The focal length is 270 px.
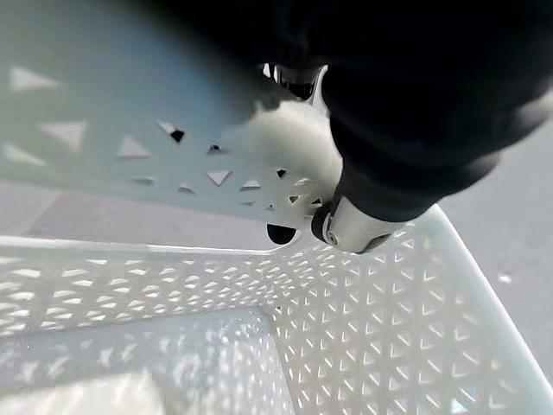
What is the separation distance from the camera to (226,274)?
189mm

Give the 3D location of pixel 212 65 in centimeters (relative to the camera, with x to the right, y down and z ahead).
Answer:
(-1.5, -3.5, 6.0)

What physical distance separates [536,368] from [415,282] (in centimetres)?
6.4

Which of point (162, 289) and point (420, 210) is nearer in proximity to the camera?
point (420, 210)

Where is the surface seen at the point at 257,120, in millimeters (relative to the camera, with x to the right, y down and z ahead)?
(-7, -29, 76)

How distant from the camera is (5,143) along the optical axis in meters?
0.061

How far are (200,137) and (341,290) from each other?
162 mm

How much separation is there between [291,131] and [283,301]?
18.4 cm

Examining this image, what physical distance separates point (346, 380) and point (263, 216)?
0.145 metres

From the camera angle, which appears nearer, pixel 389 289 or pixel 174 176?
pixel 174 176

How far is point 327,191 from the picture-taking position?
4.55 inches

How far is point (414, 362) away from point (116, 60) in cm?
19.1

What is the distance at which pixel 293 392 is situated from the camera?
8.77 inches

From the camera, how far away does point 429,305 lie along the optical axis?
158 mm

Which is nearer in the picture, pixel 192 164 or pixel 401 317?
pixel 192 164

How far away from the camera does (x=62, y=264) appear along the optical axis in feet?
0.410

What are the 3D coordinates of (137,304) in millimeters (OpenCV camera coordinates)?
(-96, 54, 179)

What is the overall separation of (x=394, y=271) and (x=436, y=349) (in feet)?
0.158

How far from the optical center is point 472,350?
0.141 meters

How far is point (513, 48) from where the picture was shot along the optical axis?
39 mm

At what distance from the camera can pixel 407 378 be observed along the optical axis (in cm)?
16.0
